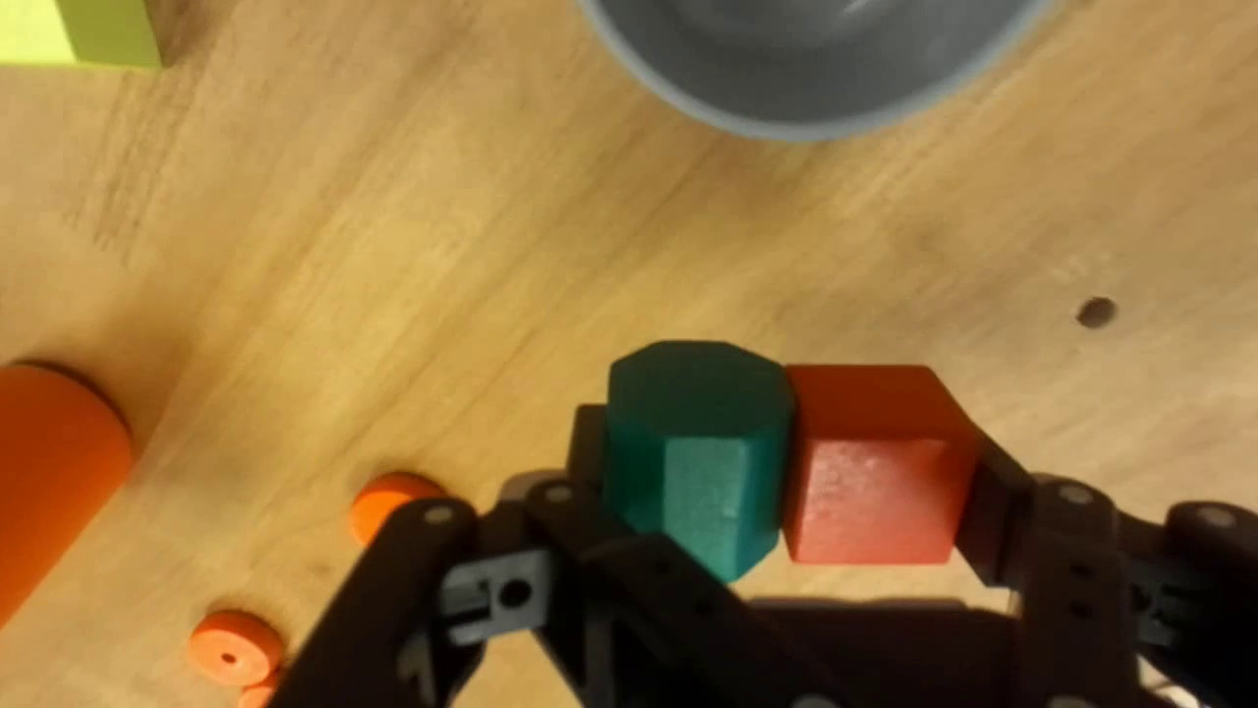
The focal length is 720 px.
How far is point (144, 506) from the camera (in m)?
0.282
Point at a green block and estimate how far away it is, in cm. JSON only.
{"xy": [701, 399], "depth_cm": 13.9}
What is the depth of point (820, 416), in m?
0.137
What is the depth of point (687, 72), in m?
0.136
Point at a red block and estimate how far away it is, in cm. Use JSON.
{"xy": [885, 453], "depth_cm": 13.2}
